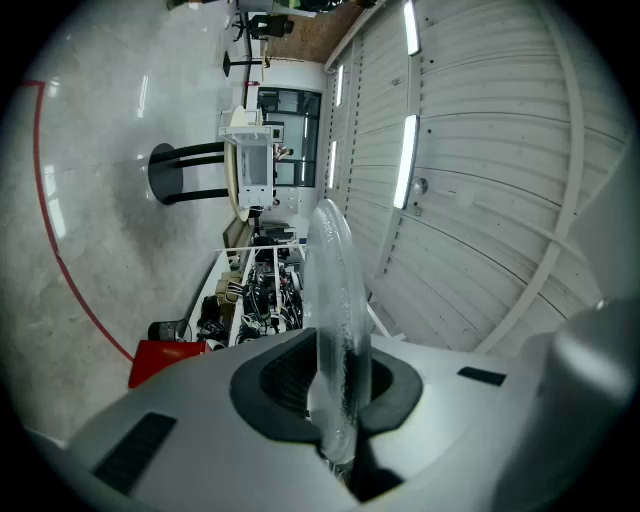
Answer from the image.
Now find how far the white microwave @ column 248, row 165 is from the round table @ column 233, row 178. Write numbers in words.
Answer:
sixteen centimetres
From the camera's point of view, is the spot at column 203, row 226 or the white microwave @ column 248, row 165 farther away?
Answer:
the spot at column 203, row 226
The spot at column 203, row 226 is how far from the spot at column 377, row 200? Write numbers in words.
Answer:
three hundred thirty-one centimetres
